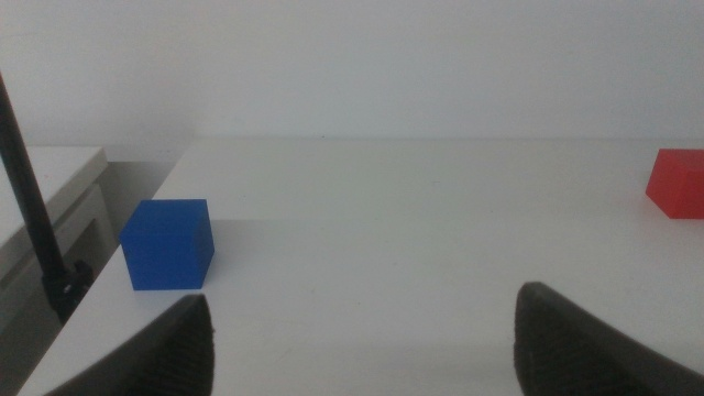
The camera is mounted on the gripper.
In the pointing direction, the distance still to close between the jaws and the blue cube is 228 mm.
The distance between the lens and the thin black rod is 415 mm.
